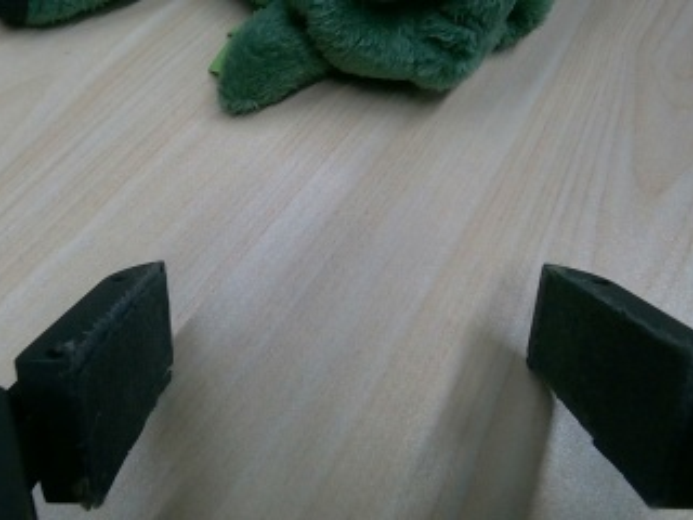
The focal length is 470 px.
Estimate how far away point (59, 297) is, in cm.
11.0
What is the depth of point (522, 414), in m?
0.098
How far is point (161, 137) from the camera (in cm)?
13.3
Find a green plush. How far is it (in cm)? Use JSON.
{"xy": [419, 42], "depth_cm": 12.5}
